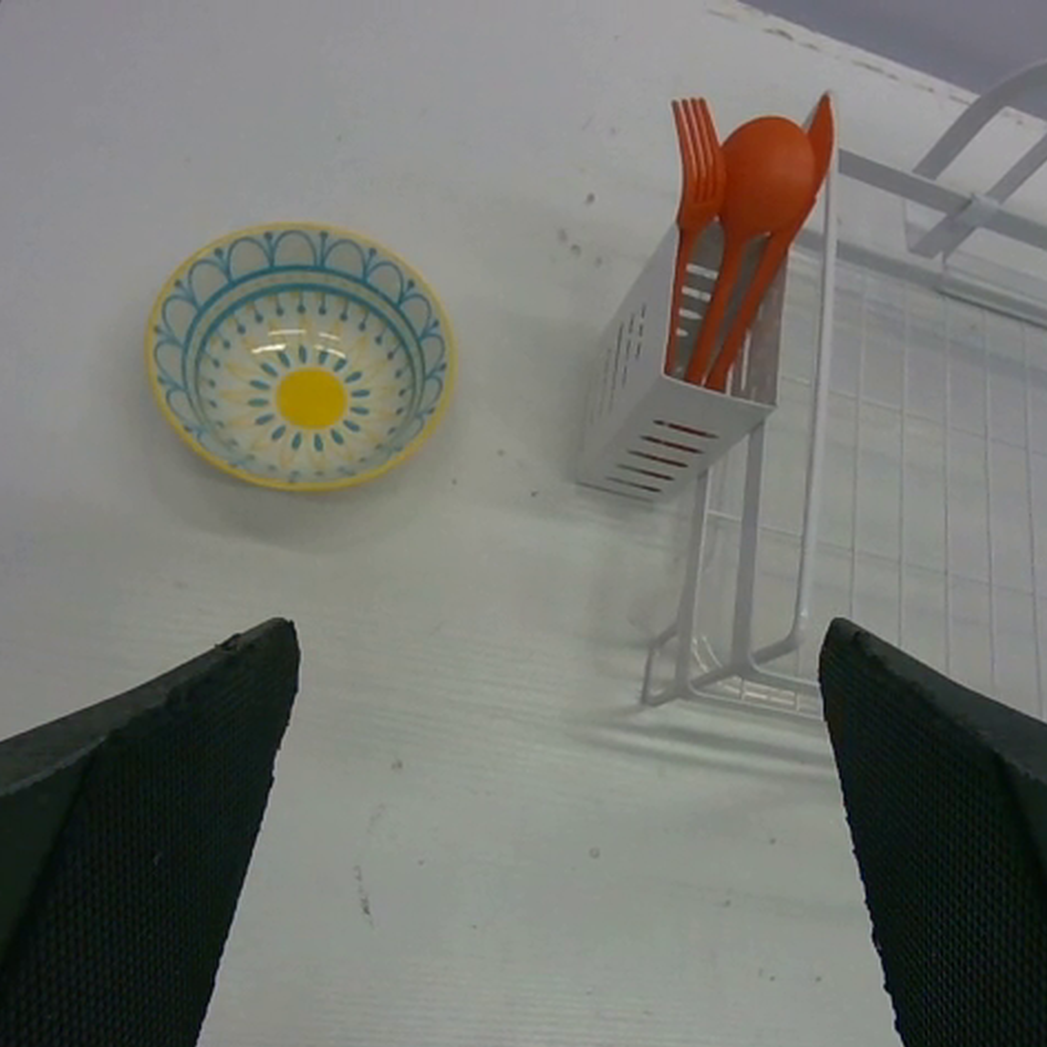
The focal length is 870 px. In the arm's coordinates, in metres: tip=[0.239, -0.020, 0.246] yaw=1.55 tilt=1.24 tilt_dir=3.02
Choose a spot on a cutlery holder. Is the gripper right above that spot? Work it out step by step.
Cutlery holder: at (658, 430)
Where the gripper would land: (414, 804)
Error right in the image: about 0.079 m
Error up in the image: about 0.143 m
Image right, in the arm's axes = (cos(yaw), sin(yaw)) = (cos(1.55), sin(1.55)) = (0.021, 1.000)
Image up, in the arm's axes = (-sin(yaw), cos(yaw)) = (-1.000, 0.021)
Move = error right * image right + error up * image up = 0.079 * (0.021, 1.000) + 0.143 * (-1.000, 0.021) = (-0.141, 0.082) m
Target = tip + move = (0.239, -0.020) + (-0.141, 0.082) = (0.098, 0.062) m
Distance to move = sqrt((-0.141)^2 + 0.082^2) = 0.163 m
Lined up (within 0.02 m)? 0.163 >= 0.02, so no
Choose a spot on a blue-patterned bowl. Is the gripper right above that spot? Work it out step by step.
Blue-patterned bowl: at (299, 348)
Where the gripper would land: (414, 804)
Error right in the image: about -0.069 m
Error up in the image: about 0.195 m
Image right, in the arm's axes = (cos(yaw), sin(yaw)) = (cos(1.55), sin(1.55)) = (0.021, 1.000)
Image up, in the arm's axes = (-sin(yaw), cos(yaw)) = (-1.000, 0.021)
Move = error right * image right + error up * image up = -0.069 * (0.021, 1.000) + 0.195 * (-1.000, 0.021) = (-0.196, -0.065) m
Target = tip + move = (0.239, -0.020) + (-0.196, -0.065) = (0.043, -0.085) m
Distance to move = sqrt((-0.196)^2 + (-0.065)^2) = 0.206 m
Lined up (within 0.02 m)? 0.206 >= 0.02, so no
